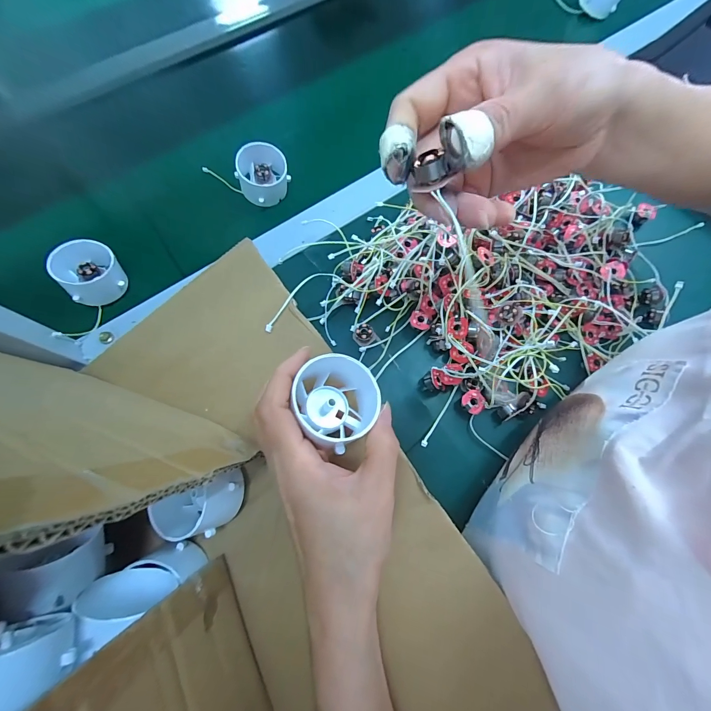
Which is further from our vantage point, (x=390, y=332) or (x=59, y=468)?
(x=390, y=332)

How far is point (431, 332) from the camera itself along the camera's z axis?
315mm

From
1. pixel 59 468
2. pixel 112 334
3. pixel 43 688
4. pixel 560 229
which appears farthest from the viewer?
pixel 560 229

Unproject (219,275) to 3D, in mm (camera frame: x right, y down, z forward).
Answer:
(-108, -64, 266)

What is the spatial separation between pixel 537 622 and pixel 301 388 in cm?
17.0

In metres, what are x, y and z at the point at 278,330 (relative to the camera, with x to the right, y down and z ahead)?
(-0.058, -0.019, 0.253)

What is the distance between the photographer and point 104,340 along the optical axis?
0.976ft

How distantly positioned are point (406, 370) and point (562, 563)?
0.181 meters

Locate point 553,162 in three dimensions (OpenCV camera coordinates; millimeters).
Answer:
(102, -100, 173)

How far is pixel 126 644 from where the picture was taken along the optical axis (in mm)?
141

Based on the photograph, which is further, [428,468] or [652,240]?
[652,240]

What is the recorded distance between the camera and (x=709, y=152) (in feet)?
0.684

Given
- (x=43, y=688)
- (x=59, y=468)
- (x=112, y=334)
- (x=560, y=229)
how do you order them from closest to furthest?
(x=59, y=468) < (x=43, y=688) < (x=112, y=334) < (x=560, y=229)

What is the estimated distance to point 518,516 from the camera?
0.195m

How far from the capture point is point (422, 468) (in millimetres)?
284

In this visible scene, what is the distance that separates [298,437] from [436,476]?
0.528 ft

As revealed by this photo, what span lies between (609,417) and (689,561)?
0.085 meters

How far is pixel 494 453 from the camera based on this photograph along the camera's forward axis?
11.51 inches

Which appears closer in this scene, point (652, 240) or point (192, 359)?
point (192, 359)

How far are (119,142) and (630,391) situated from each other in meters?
0.557

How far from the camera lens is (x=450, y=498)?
0.277m

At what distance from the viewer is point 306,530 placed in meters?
0.162

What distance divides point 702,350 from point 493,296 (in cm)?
14.6
